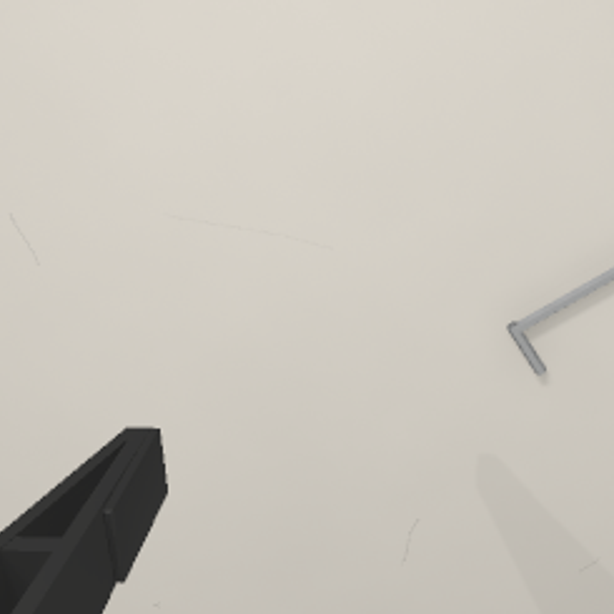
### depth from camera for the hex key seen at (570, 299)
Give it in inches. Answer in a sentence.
The hex key seen at (570, 299) lies at roughly 7.1 inches from the camera.

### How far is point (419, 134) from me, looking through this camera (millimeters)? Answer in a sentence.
Point (419, 134) has a depth from the camera of 169 millimeters.

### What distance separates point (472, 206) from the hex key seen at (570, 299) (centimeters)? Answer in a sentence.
The straight-line distance between point (472, 206) and the hex key seen at (570, 299) is 3.5 centimeters.

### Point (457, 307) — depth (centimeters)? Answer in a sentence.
Point (457, 307) appears at a camera distance of 18.6 centimeters.

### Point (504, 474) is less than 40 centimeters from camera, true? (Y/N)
Y

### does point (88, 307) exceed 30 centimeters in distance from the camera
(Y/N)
N

